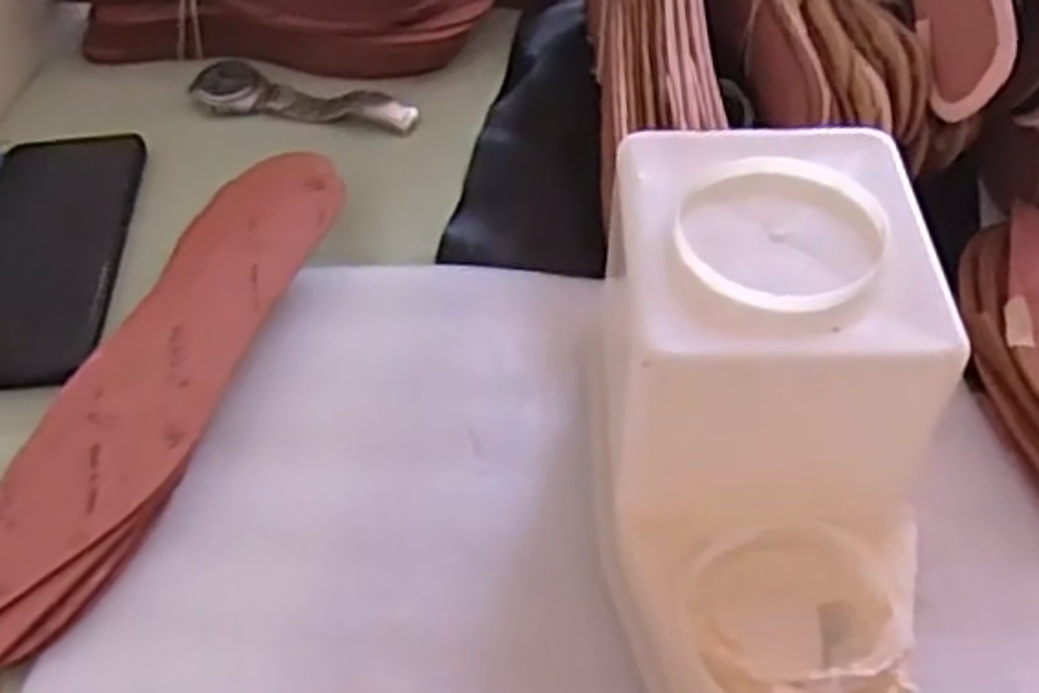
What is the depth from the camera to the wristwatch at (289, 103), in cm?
62.3
